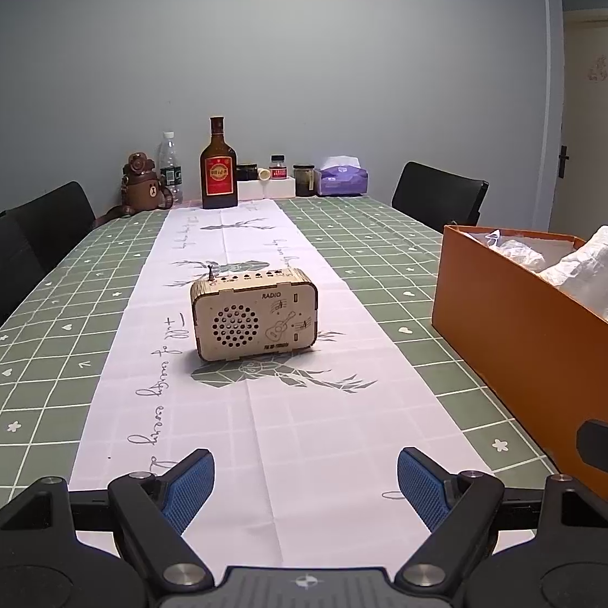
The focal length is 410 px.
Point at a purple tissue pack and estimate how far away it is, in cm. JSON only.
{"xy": [338, 179], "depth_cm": 112.5}
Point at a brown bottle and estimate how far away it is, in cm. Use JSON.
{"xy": [216, 159], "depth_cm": 95.2}
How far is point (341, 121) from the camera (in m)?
1.118
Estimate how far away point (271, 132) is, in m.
1.094
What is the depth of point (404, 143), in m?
1.192
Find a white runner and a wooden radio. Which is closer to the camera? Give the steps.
White runner: at (305, 436), depth ~ 29.7 cm
Wooden radio: at (256, 312), depth ~ 36.3 cm
Depths: 29.7 < 36.3
Answer: white runner
